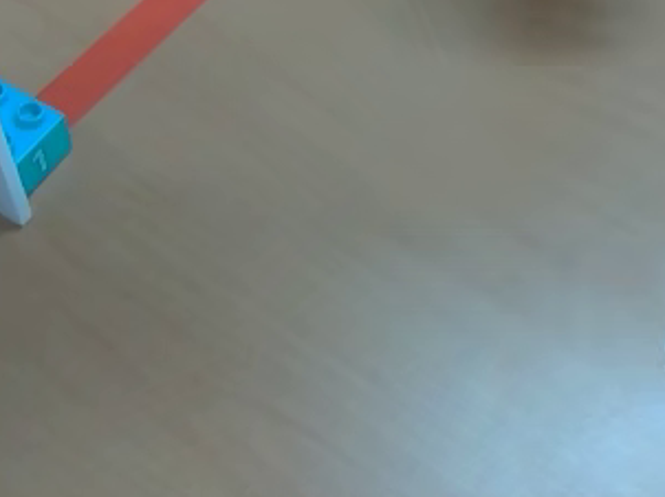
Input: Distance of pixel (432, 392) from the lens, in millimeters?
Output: Roughly 302 millimeters.
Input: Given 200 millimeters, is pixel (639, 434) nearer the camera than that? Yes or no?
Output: no
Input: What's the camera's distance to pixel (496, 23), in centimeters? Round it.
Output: Roughly 38 centimeters from the viewpoint.
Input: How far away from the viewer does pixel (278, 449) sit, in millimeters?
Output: The camera is 289 millimeters from pixel (278, 449).
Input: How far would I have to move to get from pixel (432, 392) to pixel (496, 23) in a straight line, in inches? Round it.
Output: Best guess: 7 inches.
